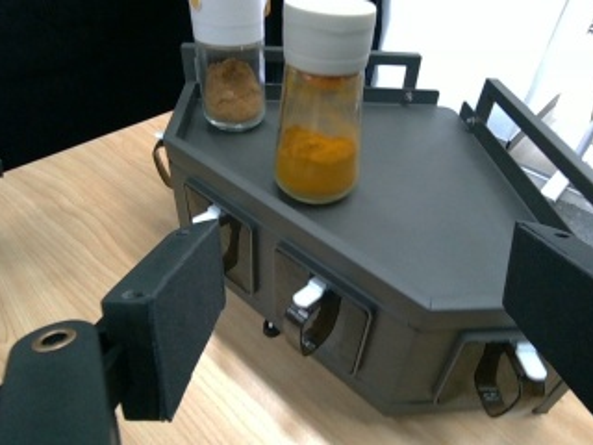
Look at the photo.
Find a raised rail and give the pixel.
Answer: (567, 167)
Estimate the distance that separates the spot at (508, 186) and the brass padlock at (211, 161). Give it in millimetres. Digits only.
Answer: Not in frame.
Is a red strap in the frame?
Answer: No.
